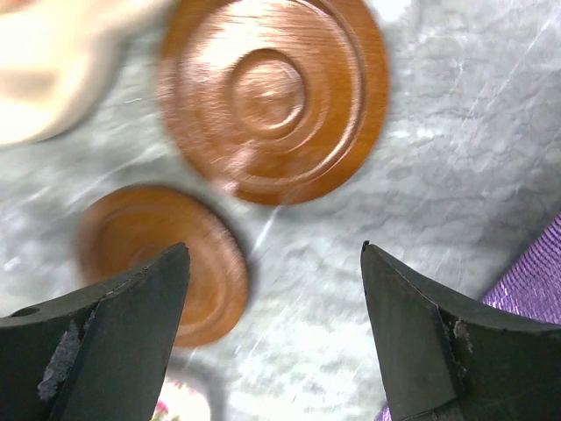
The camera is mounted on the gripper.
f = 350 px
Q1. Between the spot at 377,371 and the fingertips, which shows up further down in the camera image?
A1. In the camera image, the spot at 377,371 appears further down.

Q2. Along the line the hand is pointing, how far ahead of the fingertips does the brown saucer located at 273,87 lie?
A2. Along the gripper's pointing direction, the brown saucer located at 273,87 lies ahead of the fingertips by 0.065 metres.

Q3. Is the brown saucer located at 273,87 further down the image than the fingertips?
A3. No.

